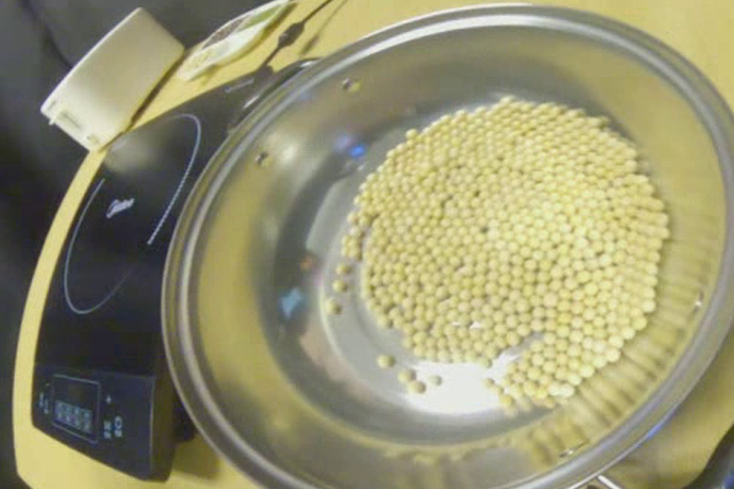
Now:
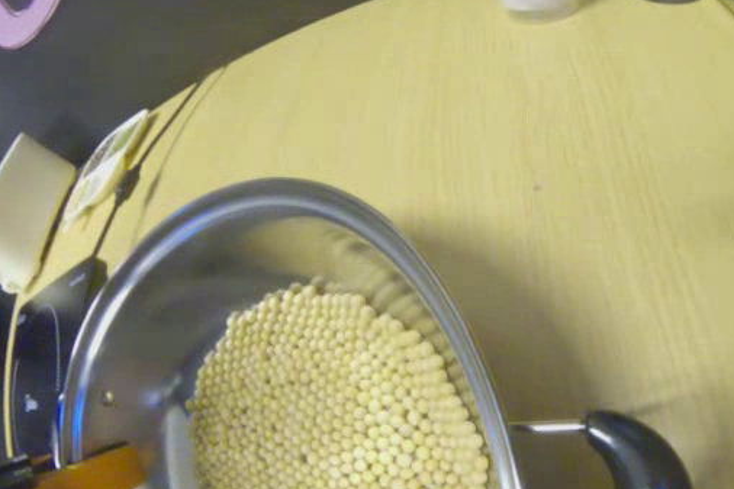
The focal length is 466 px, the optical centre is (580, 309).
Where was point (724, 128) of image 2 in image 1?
out of view
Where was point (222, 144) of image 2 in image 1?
[398, 15]
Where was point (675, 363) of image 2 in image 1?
out of view
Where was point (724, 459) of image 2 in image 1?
out of view
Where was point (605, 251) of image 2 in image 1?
out of view
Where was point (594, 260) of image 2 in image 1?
out of view
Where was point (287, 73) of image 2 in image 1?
out of view
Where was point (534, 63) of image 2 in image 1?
out of view
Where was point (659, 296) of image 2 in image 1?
out of view
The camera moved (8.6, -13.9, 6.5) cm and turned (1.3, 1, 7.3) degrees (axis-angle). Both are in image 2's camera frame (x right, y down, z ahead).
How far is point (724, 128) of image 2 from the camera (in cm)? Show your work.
Same point in image 1: out of view, so can't triangulate
Depth ≈ 23.5 cm
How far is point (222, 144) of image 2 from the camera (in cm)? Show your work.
Same point in image 1: (398, 15)
Lens distortion: too large to triangulate
Depth ≈ 30.2 cm
